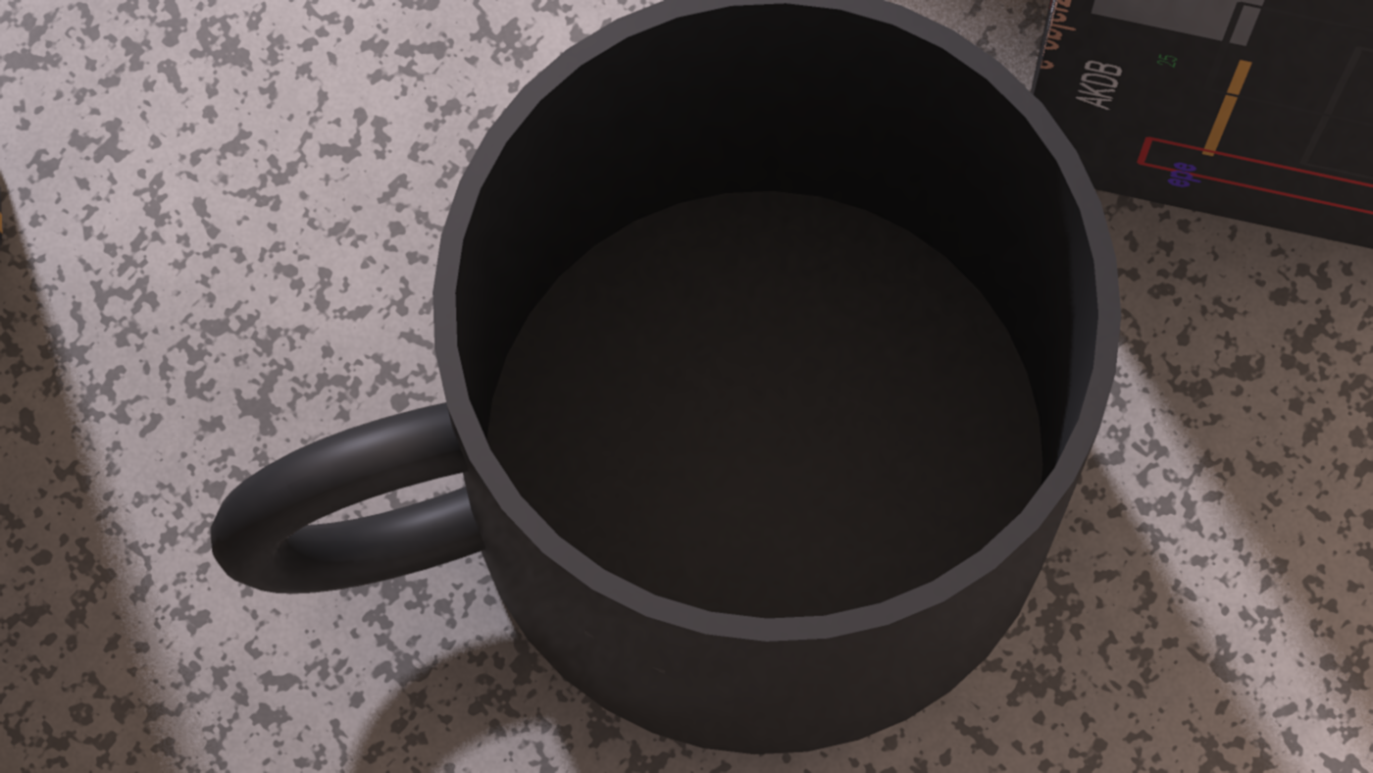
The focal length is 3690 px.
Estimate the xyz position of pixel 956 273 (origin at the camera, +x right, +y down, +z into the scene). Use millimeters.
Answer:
(42, -18, 573)

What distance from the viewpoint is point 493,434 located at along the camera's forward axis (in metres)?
0.57

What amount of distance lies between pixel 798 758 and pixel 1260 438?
0.09m

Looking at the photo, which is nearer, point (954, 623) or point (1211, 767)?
point (954, 623)

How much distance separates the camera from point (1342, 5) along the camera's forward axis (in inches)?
19.33

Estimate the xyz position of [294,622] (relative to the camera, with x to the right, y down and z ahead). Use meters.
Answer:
(-0.060, 0.036, 0.562)

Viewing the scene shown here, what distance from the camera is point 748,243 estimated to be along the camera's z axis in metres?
0.57

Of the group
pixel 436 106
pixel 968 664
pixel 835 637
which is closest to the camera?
pixel 835 637

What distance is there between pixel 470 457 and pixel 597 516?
0.08 meters

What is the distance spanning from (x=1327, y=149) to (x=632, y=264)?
0.355ft

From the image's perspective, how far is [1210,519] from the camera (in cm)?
56.6

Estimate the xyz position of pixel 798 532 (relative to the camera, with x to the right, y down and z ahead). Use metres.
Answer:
(0.017, 0.022, 0.562)

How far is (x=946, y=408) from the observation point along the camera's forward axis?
56.7cm

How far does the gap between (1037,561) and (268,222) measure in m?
0.14

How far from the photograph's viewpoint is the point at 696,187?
1.872ft

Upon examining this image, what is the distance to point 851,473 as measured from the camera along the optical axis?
56.4cm

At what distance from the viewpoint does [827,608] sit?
1.832 feet

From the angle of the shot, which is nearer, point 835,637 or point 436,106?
point 835,637

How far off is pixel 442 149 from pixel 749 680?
121 mm

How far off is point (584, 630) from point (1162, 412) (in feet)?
0.36

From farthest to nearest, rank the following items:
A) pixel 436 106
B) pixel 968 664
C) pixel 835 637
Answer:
pixel 436 106
pixel 968 664
pixel 835 637

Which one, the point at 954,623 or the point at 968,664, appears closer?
the point at 954,623

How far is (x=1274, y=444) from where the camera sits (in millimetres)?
570
